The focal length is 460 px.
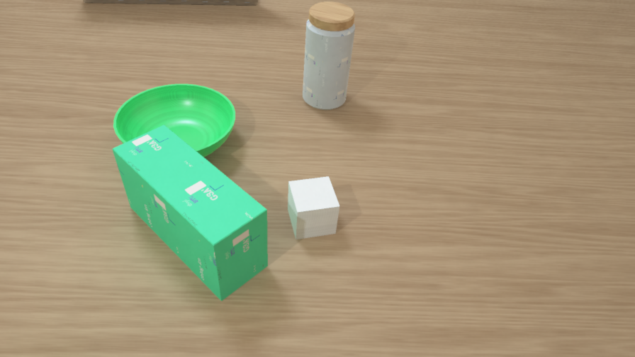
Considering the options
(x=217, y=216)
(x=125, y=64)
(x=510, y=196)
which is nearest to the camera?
(x=217, y=216)

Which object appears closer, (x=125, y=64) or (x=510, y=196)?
(x=510, y=196)

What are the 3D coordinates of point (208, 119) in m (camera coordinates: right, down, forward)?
(-0.152, -0.083, 0.647)

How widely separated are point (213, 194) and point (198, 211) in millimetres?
24

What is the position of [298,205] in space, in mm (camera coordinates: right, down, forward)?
(-20, 29, 494)

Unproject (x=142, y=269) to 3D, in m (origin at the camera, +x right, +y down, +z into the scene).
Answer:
(-0.180, 0.094, 0.478)

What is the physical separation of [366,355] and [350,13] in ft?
1.402

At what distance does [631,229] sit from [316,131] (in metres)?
0.416

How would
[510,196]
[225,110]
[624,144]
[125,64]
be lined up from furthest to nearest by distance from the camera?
[125,64]
[624,144]
[225,110]
[510,196]

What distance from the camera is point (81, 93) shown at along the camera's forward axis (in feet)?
2.258

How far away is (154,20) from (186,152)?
0.502 m

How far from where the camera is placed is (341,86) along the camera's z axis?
0.673 meters

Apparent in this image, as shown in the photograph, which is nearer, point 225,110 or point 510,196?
point 510,196

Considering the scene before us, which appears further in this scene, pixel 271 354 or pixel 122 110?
pixel 122 110

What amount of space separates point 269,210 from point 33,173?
11.52 inches

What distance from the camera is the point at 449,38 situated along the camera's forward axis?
89.5cm

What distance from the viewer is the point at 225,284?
44.6cm

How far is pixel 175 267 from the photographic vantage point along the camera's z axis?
48.3 cm

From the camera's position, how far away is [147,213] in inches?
19.57

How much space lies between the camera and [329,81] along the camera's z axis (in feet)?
2.157

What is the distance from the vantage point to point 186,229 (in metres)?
0.428

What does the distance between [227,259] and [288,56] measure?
478 mm

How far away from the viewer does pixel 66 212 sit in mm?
525
